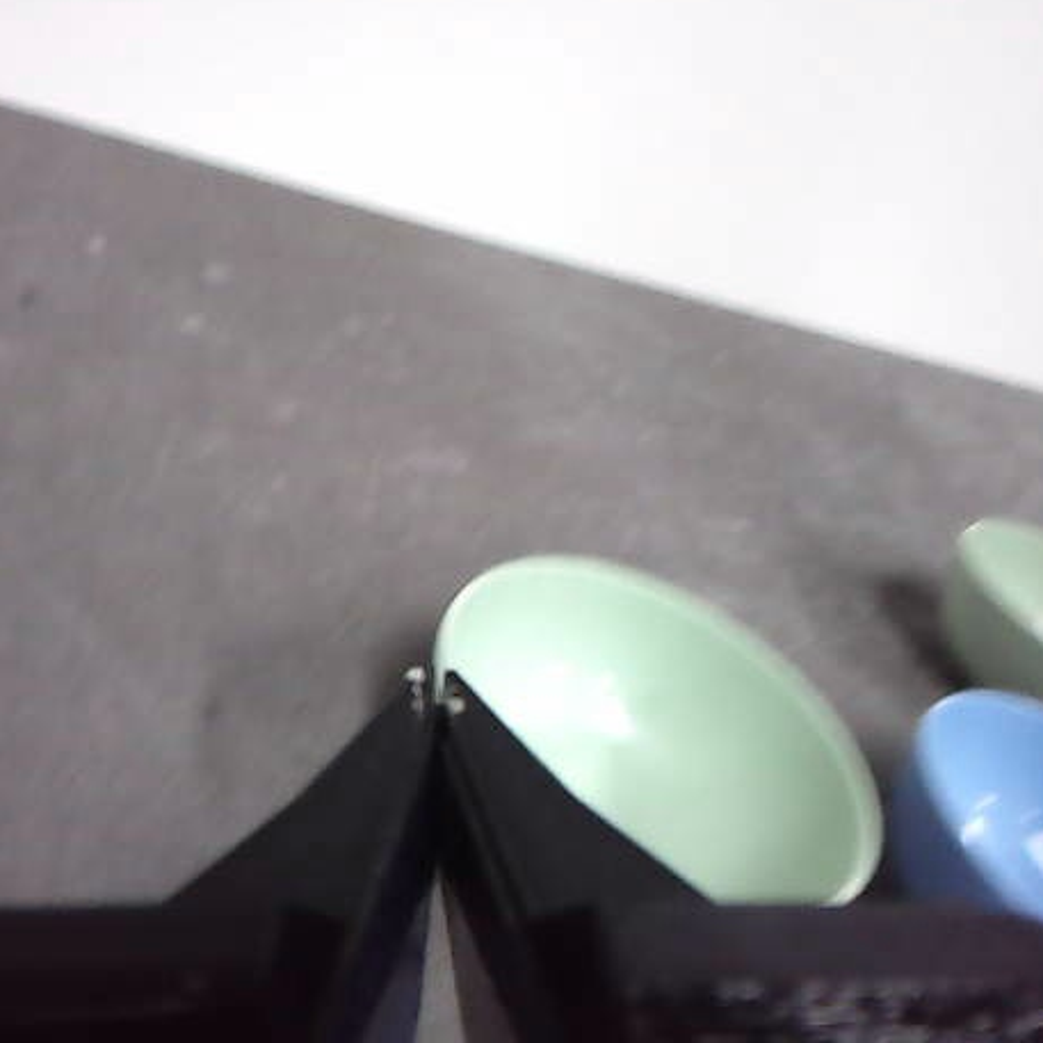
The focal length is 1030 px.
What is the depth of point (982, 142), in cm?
87.4
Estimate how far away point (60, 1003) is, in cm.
5.2
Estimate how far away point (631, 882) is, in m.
0.08
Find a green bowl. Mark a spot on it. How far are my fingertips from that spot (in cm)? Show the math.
Where the fingertips would meet: at (433, 706), depth ≈ 13.3 cm
Green bowl: at (663, 713), depth ≈ 36.0 cm
Ahead = object depth − fingertip depth = 36.0 − 13.3 = 22.7 cm
Right of the fingertips ≈ 7.9 cm
Down from the fingertips ≈ 4.8 cm
Straight-line distance = √(ahead² + right² + down²) = √(22.7² + 7.9² + 4.8²) = 24.5 cm
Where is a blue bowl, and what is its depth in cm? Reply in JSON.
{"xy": [1019, 809], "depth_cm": 39.4}
